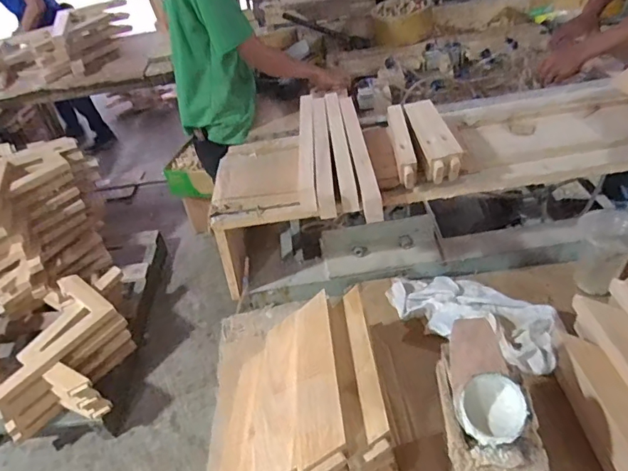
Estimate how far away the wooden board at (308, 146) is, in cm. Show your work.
Endpoints: (304, 96), (308, 211)
True size: about 23.5 cm
Size in pixels = sqrt((308 - 304)^2 + (211 - 96)^2) = 115 px
Focal length: about 490 px
Depth = focal length * true size / size in pixels = 490 * 23.5 / 115 = 100.1 cm
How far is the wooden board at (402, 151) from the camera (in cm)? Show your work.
Endpoints: (393, 105), (412, 188)
True size: about 16.7 cm
Size in pixels = sqrt((412 - 393)^2 + (188 - 105)^2) = 85 px
Depth = focal length * true size / size in pixels = 490 * 16.7 / 85 = 96.3 cm
